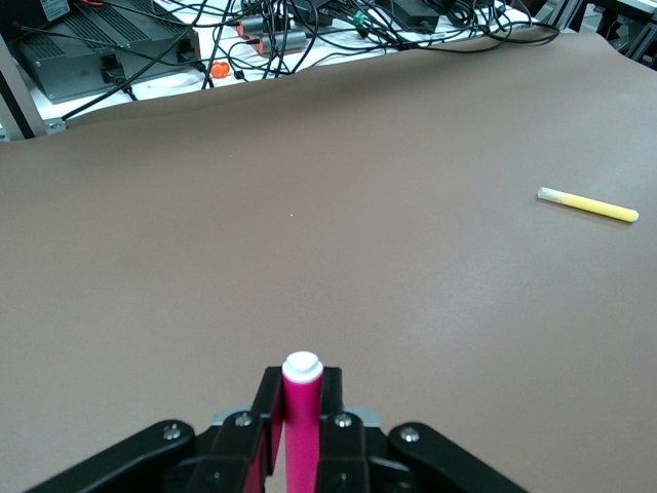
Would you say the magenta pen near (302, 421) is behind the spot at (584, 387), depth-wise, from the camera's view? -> no
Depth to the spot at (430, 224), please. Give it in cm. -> 48.7 centimeters
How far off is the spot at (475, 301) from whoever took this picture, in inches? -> 16.5 inches
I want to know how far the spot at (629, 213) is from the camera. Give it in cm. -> 52.8 centimeters
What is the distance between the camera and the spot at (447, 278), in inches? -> 17.1 inches
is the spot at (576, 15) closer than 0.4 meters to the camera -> no
